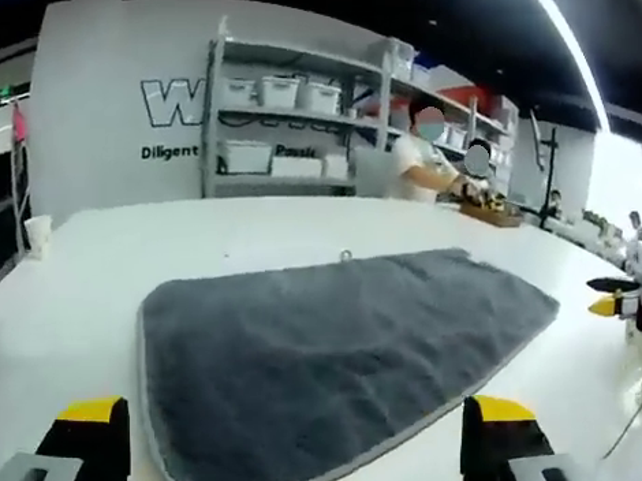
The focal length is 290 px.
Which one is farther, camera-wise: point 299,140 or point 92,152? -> Point 299,140.
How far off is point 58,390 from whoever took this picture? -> 0.16 m.
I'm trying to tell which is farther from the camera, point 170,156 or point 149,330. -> Point 170,156.
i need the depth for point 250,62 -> 2.34 m.
